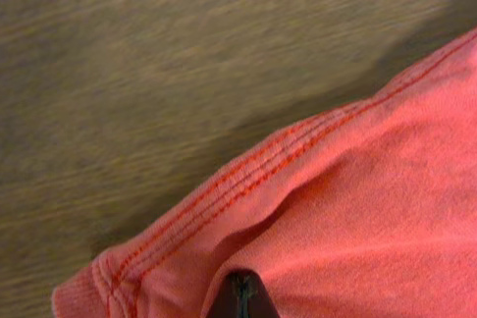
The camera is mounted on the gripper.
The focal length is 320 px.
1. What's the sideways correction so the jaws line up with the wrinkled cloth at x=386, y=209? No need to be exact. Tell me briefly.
Close to 0.04 meters right.
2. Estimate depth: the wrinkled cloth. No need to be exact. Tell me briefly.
Maybe 0.10 meters.
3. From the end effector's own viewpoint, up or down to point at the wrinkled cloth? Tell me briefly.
Up, in its own frame.
